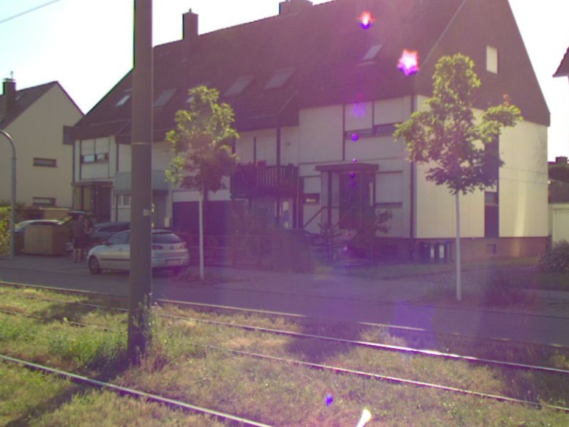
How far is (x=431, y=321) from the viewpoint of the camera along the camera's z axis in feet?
36.5

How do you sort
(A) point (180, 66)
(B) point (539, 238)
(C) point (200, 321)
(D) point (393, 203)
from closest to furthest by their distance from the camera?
1. (C) point (200, 321)
2. (D) point (393, 203)
3. (B) point (539, 238)
4. (A) point (180, 66)

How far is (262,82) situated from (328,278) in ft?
51.9

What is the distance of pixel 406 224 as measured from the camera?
27.0 metres

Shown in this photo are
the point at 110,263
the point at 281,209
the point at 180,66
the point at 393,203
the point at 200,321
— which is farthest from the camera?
the point at 180,66

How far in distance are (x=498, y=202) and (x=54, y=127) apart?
35260mm

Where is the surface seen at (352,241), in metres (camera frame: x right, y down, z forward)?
(2.52, 1.00, 26.57)

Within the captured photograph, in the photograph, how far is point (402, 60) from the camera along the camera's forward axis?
92.0ft

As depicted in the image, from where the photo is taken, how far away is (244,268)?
24.5 m

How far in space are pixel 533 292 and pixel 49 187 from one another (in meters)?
45.4

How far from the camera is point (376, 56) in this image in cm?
2932

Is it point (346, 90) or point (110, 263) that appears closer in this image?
point (110, 263)

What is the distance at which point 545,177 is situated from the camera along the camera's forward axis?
34.4 metres

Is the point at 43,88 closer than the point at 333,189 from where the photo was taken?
No

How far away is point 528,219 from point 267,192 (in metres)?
12.2

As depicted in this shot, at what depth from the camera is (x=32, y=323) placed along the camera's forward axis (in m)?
10.8

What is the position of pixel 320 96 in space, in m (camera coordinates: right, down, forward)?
(1.51, -4.62, 29.97)

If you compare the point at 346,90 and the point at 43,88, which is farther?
the point at 43,88

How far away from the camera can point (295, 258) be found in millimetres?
23864

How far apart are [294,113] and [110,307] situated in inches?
759

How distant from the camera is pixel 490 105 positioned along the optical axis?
1468cm

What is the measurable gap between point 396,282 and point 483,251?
12.7 m

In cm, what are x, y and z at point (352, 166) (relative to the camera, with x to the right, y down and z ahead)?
(259, -173, 2731)
